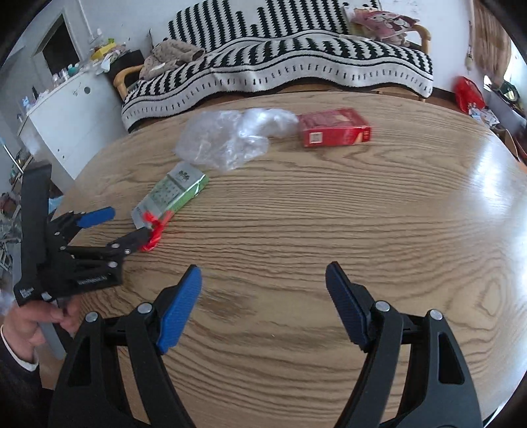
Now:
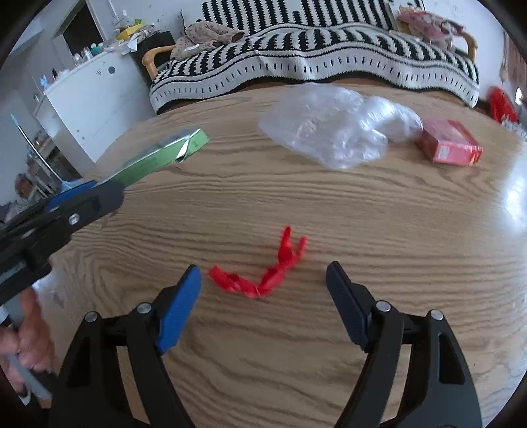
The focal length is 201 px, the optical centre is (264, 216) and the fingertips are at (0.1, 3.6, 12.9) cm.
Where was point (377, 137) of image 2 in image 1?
[256, 139]
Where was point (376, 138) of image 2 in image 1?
[255, 140]
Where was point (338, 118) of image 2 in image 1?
[224, 133]
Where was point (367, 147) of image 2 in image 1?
[248, 150]
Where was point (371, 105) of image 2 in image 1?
[246, 117]
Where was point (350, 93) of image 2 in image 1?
[230, 112]
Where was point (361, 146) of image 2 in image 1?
[244, 149]
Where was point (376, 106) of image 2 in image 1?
[251, 117]
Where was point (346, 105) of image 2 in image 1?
[228, 122]
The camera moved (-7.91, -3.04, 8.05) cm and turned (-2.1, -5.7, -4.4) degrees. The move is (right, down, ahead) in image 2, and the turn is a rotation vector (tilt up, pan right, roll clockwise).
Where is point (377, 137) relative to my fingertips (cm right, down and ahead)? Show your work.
Match in image 1: (256, 139)
Lens distortion: too large to triangulate
Depth ≈ 14.1 cm
Right of the camera ≈ 9.6 cm
Down from the camera ≈ -6.7 cm
Offset = (right, down, depth) - fingertips = (9.6, -6.7, 14.1) - (0.1, 3.6, 12.9) = (9.5, -10.3, 1.2) cm
Would the fingertips close on that exact spot? no
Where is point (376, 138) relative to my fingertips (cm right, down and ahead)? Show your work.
Match in image 1: (255, 140)
Lens distortion: too large to triangulate
Depth ≈ 14.1 cm
Right of the camera ≈ 9.4 cm
Down from the camera ≈ -6.6 cm
Offset = (right, down, depth) - fingertips = (9.4, -6.6, 14.1) - (0.1, 3.6, 12.9) = (9.3, -10.2, 1.2) cm
Would the fingertips close on that exact spot? no
